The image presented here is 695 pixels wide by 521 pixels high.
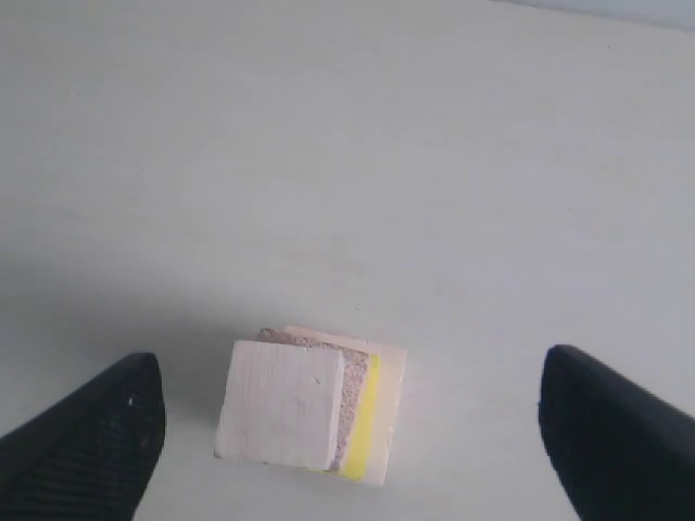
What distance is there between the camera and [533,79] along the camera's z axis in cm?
47.1

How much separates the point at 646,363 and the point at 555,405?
1.119 feet

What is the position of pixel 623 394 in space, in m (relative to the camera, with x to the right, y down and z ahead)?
(0.049, 0.027, 0.094)

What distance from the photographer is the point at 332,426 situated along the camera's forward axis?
0.613ft

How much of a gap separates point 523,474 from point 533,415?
0.137 ft

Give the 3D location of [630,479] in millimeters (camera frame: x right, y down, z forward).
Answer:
(46, 38, 87)

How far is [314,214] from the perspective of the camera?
0.454 metres

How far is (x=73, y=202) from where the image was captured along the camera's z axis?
0.477 metres

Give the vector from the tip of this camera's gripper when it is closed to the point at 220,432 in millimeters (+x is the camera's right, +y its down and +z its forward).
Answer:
(-45, 33, 67)

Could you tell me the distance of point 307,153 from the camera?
0.471 meters

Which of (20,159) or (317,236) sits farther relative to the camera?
(20,159)

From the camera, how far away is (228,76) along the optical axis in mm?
501

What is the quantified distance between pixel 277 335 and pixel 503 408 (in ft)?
0.765

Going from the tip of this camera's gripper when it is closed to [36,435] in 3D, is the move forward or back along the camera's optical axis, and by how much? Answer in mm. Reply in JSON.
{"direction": "back", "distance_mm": 39}

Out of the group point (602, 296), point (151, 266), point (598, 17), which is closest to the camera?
point (602, 296)

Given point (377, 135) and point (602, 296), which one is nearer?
point (602, 296)

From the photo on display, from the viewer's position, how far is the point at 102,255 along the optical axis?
18.10 inches

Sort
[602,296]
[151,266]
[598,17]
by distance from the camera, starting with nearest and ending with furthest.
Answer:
[602,296] → [151,266] → [598,17]

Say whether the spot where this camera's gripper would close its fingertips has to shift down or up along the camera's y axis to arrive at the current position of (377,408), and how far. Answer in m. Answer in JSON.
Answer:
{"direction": "down", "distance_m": 0.069}

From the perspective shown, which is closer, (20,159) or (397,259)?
(397,259)

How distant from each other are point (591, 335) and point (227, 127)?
34.9 centimetres

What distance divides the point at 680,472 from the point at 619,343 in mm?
368

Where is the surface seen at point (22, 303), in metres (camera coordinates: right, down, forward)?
(-0.271, 0.053, 0.454)

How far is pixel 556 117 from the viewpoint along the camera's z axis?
460 mm

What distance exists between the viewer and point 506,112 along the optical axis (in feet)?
1.525

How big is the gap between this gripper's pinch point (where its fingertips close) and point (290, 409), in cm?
7.5

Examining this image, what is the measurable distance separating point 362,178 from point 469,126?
104mm
